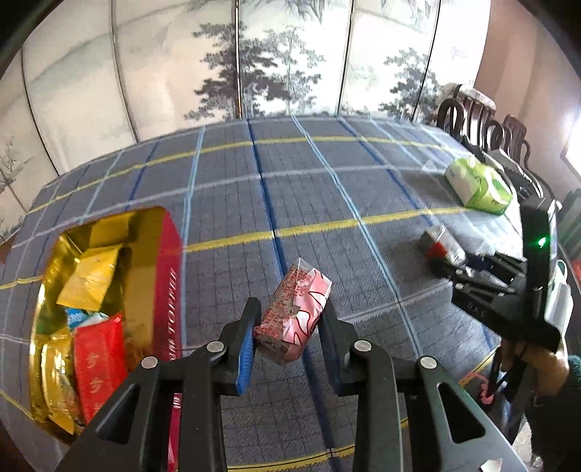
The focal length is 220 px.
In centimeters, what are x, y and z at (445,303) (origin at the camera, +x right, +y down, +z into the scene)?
(17.1, 6.1, 19.6)

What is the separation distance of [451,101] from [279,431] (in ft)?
5.166

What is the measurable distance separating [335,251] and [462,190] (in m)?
0.291

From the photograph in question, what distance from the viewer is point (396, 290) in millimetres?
206

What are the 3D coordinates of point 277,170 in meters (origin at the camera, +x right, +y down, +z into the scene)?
(-0.017, -0.112, 0.315)

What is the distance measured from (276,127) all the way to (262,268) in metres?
0.335

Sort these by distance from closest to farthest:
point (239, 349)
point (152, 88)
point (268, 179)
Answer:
1. point (239, 349)
2. point (268, 179)
3. point (152, 88)

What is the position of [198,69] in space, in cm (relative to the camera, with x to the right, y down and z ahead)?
(-35.0, -67.9, 60.3)

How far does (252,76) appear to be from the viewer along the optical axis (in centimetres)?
69.0

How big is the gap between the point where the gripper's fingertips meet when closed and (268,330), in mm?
42

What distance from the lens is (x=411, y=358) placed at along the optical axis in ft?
0.535

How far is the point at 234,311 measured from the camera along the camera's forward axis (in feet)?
0.615

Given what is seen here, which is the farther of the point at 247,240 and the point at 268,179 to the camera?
the point at 268,179

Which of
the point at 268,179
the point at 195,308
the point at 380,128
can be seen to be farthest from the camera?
the point at 380,128

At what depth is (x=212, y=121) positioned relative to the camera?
2.634 feet

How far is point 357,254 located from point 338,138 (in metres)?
0.278

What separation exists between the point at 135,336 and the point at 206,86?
2.949ft

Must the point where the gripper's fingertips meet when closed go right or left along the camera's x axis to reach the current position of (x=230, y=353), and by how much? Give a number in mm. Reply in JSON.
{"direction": "left", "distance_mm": 21}

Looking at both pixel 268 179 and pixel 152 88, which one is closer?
pixel 268 179

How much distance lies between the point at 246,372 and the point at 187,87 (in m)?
0.973

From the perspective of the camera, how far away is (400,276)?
21.5 cm

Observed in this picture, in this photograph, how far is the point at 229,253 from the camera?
22.5 cm

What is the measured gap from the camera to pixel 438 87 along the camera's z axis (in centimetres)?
84.0

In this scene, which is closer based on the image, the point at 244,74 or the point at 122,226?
the point at 122,226

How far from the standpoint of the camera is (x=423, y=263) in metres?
0.227

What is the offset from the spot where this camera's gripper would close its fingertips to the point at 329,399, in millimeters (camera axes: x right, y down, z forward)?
(32, 84, 13)

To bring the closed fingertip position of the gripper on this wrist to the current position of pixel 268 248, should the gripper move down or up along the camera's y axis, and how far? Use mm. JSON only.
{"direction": "up", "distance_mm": 33}
